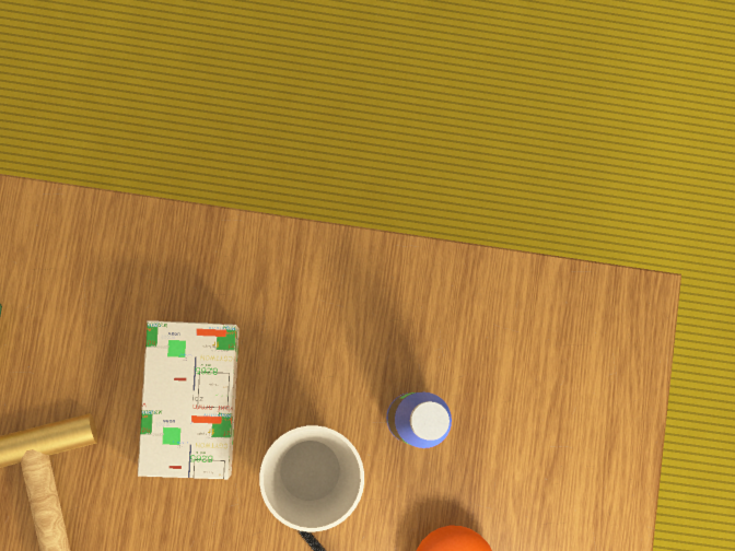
How far is the box located at 188,400 from me, looking through this camera?
A) 1.43 m
B) 0.95 m
=> B
closest to cam between the cup located at 312,478 and point 173,28?
A) point 173,28
B) the cup located at 312,478
=> B
What's the z-distance of the hammer located at 36,468 from the camera?
A) 0.22 m
B) 0.46 m
C) 0.96 m
D) 2.02 m
=> C
Depth order question: does point 310,22 come after point 308,362 going away from the camera?
A) No
B) Yes
=> B
What's the depth to point 328,75?
A) 3.28 m
B) 1.84 m
=> B
Please report the distance between the lens and the bottle located at 419,419.
A) 0.54 m
B) 0.88 m
=> B
For point 493,236 and point 269,485, which is farther from the camera?
A) point 493,236
B) point 269,485
=> A
Using depth, how far is the bottle located at 419,419 from the hammer located at 36,468?
A) 0.14 m
B) 0.34 m
C) 0.22 m
=> B
